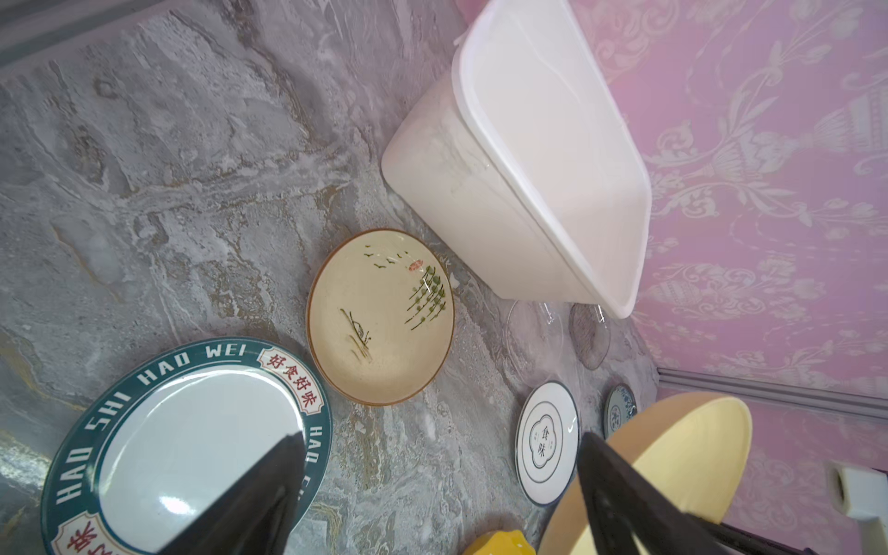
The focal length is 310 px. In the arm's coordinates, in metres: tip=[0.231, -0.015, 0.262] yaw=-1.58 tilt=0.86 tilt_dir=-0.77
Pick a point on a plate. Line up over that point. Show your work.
Plate: at (380, 299)
Where the gripper would land: (269, 359)
Gap right in the picture ≈ 0.114 m
Gap up in the picture ≈ 0.052 m
Picture right, in the arm's axes = (cos(yaw), sin(yaw)) = (cos(-1.58), sin(-1.58)) = (-0.009, -1.000)
Picture up, in the arm's axes = (-sin(yaw), cos(yaw)) = (1.000, -0.009)
Move = gap right · picture right + gap up · picture up = 0.114 · (-0.009, -1.000) + 0.052 · (1.000, -0.009) = (0.051, -0.114) m
Target = tip + move = (0.231, -0.015) + (0.051, -0.114) = (0.282, -0.129) m
Distance to move = √(0.051² + (-0.114)²) = 0.125 m
Lined up before the move (within 0.02 m)? 0.125 ≥ 0.02, so no
